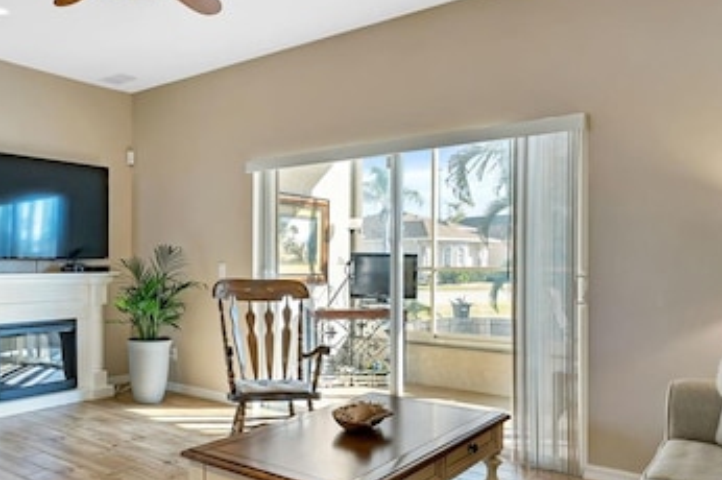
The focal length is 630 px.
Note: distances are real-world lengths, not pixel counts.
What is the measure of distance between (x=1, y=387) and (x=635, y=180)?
4416 millimetres

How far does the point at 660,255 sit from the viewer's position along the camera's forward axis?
3.47m

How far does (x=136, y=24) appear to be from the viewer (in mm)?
4187

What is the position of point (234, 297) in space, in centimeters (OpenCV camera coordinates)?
(-86, 39, 413)

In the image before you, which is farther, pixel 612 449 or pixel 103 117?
pixel 103 117

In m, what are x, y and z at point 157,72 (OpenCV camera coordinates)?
(-1.74, -1.41, 5.24)

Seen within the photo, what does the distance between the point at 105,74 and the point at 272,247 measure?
2.07 meters

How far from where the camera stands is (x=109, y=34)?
4344 millimetres

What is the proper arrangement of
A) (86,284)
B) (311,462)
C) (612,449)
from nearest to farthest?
(311,462) → (612,449) → (86,284)

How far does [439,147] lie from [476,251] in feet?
2.29

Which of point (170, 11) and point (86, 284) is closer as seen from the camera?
point (170, 11)

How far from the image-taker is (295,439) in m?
2.34

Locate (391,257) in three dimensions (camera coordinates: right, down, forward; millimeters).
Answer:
(182, 132, 4433)

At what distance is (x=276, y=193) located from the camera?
5069 mm

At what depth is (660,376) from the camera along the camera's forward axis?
3449 millimetres

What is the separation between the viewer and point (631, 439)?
3495mm

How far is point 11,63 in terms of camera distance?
4.81 m

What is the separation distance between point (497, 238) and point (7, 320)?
357 cm

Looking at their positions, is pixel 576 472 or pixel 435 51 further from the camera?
pixel 435 51

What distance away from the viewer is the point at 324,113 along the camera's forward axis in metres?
4.68

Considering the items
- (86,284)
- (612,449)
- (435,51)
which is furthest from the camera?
(86,284)

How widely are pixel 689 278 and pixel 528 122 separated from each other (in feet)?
3.85

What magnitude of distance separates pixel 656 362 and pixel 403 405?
4.66 ft
